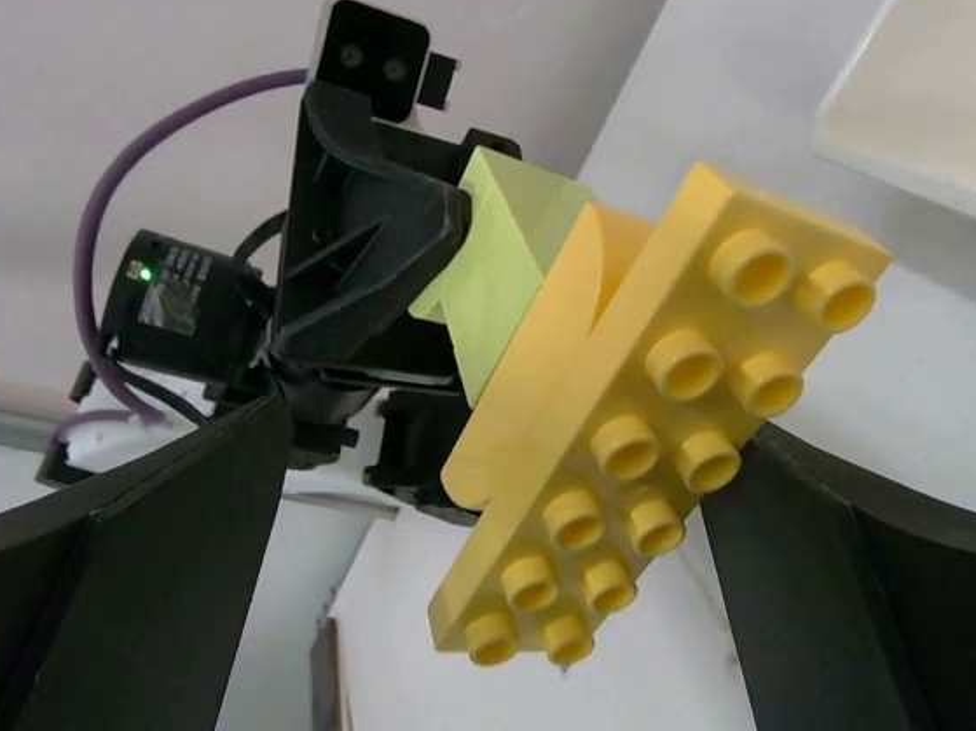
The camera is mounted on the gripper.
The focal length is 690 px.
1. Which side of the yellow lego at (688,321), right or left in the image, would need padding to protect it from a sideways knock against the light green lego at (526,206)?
left
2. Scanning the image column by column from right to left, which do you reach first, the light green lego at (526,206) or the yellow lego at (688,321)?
the yellow lego
